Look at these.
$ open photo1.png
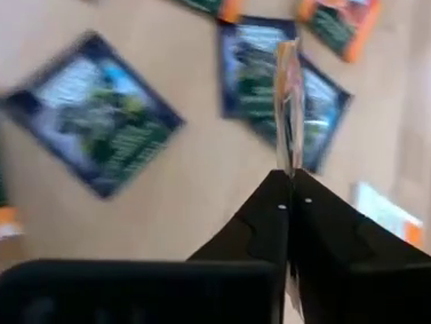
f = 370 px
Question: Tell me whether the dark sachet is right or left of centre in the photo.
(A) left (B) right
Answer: A

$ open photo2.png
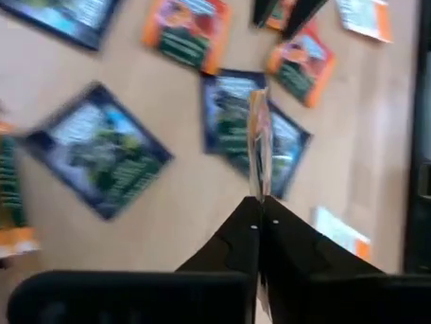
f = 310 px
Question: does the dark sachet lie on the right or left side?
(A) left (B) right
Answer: A

